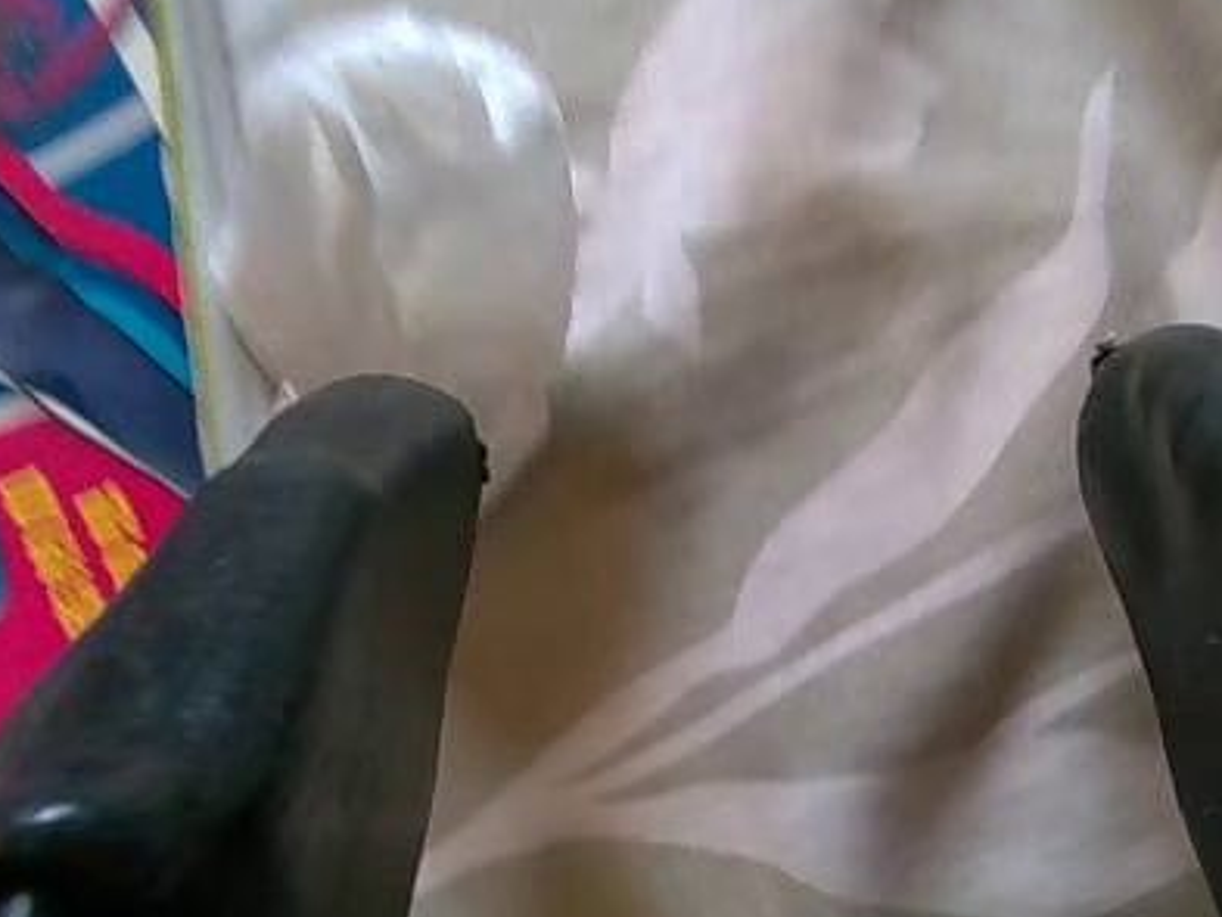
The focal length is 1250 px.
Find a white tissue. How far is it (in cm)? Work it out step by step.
Location: (396, 240)
Edge pixels: (230, 205), (569, 269)
Size in pixels = √((569 - 230)² + (269 - 205)²) = 345 px
Physical size ≈ 3.2 cm
Distance from the camera = focal length · physical size / size in pixels = 1250 · 3.2 / 345 = 11.6 cm
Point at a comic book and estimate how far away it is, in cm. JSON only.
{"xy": [73, 399], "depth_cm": 13.5}
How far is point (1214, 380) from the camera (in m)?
0.09
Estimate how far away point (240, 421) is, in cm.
12.2
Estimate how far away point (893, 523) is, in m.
0.12
